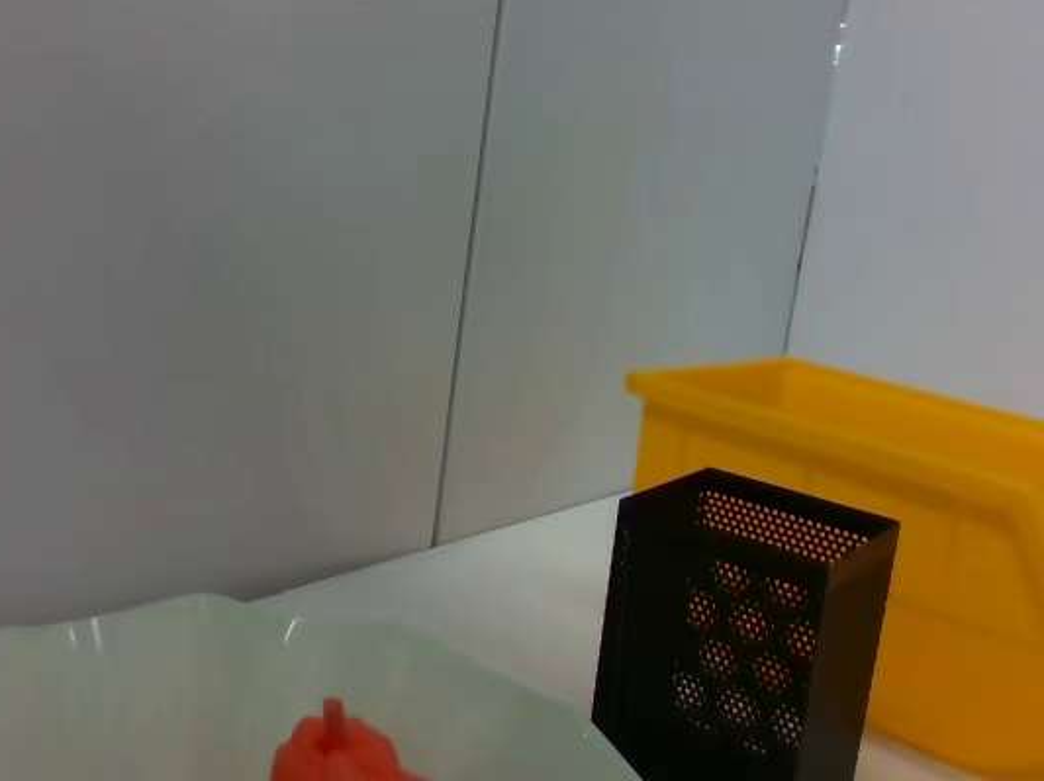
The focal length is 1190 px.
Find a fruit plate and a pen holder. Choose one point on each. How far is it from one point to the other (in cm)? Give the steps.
Fruit plate: at (85, 682), depth ≈ 37.4 cm
Pen holder: at (741, 656), depth ≈ 37.9 cm
Offset in the image plane ≈ 20.6 cm
Depth offset = 37.9 - 37.4 = 0.5 cm
Straight-line distance = sqrt(offset in the image plane^2 + depth offset^2) = sqrt(20.6^2 + 0.5^2) = 20.6 cm
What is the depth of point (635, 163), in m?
0.725
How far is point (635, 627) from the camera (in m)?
0.402
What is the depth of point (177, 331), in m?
0.499
